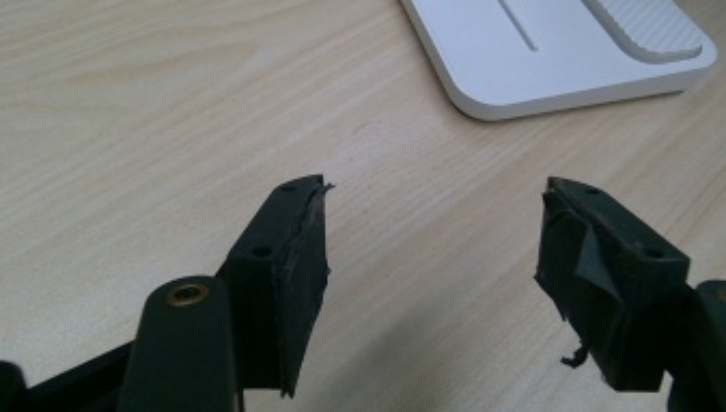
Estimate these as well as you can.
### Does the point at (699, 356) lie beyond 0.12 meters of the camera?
no

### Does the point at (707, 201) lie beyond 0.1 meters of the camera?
yes

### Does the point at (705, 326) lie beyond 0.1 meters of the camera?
no

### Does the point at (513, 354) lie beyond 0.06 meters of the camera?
yes

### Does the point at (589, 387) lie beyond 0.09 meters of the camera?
yes

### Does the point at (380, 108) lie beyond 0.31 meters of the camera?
no

